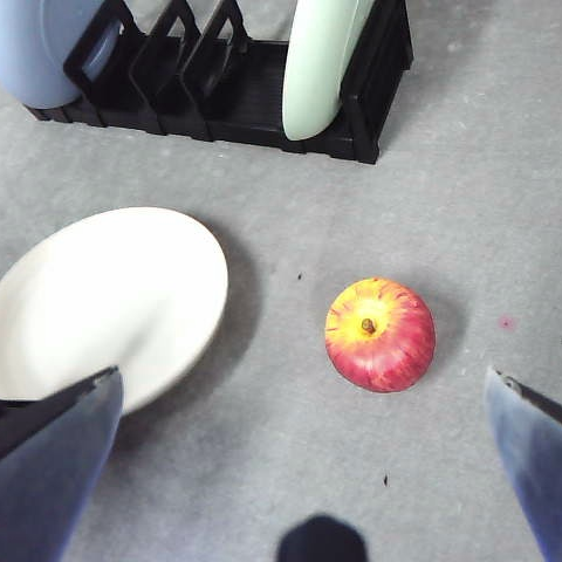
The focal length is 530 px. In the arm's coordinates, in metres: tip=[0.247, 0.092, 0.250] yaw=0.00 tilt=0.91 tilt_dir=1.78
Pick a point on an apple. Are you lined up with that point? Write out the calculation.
Apple: at (379, 334)
Going straight down, the gripper lands at: (405, 499)
Error right in the picture ≈ -0.003 m
Error up in the picture ≈ 0.087 m
Picture right, in the arm's axes = (cos(yaw), sin(yaw)) = (cos(0.00), sin(0.00)) = (1.000, 0.000)
Picture up, in the arm's axes = (-sin(yaw), cos(yaw)) = (0.000, 1.000)
Move = error right · picture right + error up · picture up = -0.003 · (1.000, 0.000) + 0.087 · (0.000, 1.000) = (-0.003, 0.087) m
New position = tip + move = (0.247, 0.092) + (-0.003, 0.087) = (0.244, 0.179) m
Distance to move = √((-0.003)² + 0.087²) = 0.087 m
Lined up (within 0.02 m)? 0.087 ≥ 0.02, so no
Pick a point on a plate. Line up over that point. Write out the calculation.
Plate: at (109, 299)
Going straight down, the gripper lands at: (405, 499)
Error right in the picture ≈ -0.244 m
Error up in the picture ≈ 0.167 m
Picture right, in the arm's axes = (cos(yaw), sin(yaw)) = (cos(0.00), sin(0.00)) = (1.000, 0.000)
Picture up, in the arm's axes = (-sin(yaw), cos(yaw)) = (0.000, 1.000)
Move = error right · picture right + error up · picture up = -0.244 · (1.000, 0.000) + 0.167 · (0.000, 1.000) = (-0.244, 0.167) m
New position = tip + move = (0.247, 0.092) + (-0.244, 0.167) = (0.003, 0.259) m
Distance to move = √((-0.244)² + 0.167²) = 0.296 m
Lined up to begin with (within 0.02 m)? 0.296 ≥ 0.02, so no
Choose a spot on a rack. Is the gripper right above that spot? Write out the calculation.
Rack: at (238, 105)
Going straight down, the gripper lands at: (405, 499)
Error right in the picture ≈ -0.132 m
Error up in the picture ≈ 0.354 m
Picture right, in the arm's axes = (cos(yaw), sin(yaw)) = (cos(0.00), sin(0.00)) = (1.000, 0.000)
Picture up, in the arm's axes = (-sin(yaw), cos(yaw)) = (0.000, 1.000)
Move = error right · picture right + error up · picture up = -0.132 · (1.000, 0.000) + 0.354 · (0.000, 1.000) = (-0.132, 0.354) m
New position = tip + move = (0.247, 0.092) + (-0.132, 0.354) = (0.115, 0.446) m
Distance to move = √((-0.132)² + 0.354²) = 0.378 m
Lined up (within 0.02 m)? 0.378 ≥ 0.02, so no
